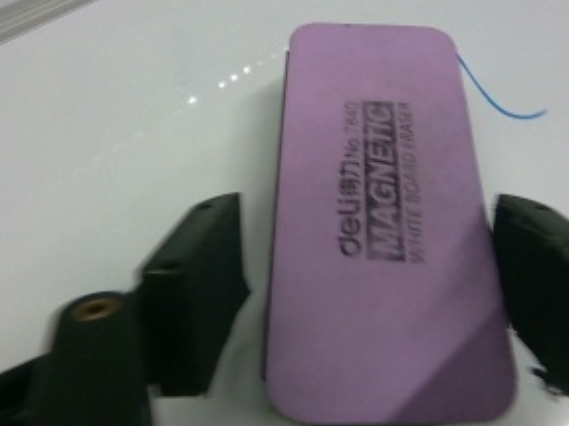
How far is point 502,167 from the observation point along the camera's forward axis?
0.450 ft

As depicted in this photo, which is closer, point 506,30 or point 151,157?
point 151,157

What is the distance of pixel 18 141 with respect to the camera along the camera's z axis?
0.152 metres

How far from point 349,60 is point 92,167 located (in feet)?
0.294

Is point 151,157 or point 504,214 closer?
point 504,214

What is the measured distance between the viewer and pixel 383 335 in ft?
0.256

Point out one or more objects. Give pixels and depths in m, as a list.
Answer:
- eraser [383, 230]: 0.087 m

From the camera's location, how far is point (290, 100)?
10.3 centimetres

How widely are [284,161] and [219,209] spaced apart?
0.057ft

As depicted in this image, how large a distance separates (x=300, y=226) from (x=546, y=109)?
11.7 cm

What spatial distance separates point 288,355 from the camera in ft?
0.255

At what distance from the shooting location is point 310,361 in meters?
0.077

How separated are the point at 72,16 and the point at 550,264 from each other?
0.626ft

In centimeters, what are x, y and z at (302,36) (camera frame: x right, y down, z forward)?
(0.5, -4.8, 11.6)

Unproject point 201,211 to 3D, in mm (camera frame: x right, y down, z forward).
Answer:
(-17, 0, 92)

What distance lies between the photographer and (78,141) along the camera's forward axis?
0.150 m

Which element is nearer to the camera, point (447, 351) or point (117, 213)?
point (447, 351)

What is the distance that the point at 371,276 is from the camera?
0.271 feet
